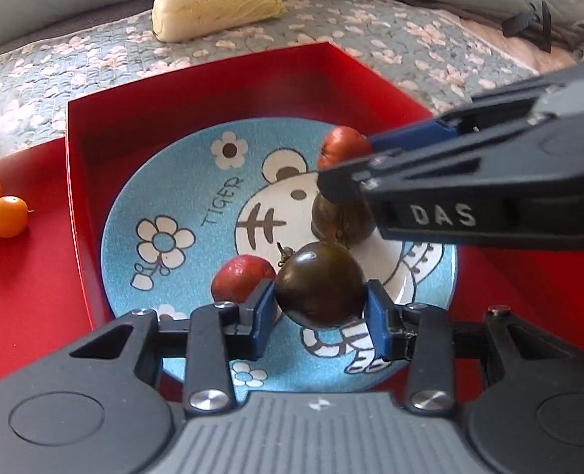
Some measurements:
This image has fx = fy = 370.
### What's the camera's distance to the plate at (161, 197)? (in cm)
Somewhere near 23.7 cm.

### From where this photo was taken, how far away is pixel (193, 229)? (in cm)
The depth is 23.9 cm.

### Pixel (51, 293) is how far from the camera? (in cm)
Close to 20.5 cm.

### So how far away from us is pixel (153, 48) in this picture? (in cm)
The camera is 44.4 cm from pixel (153, 48).

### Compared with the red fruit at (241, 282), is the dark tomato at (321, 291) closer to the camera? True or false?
true

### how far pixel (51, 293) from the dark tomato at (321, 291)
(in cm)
Close to 18.1 cm.

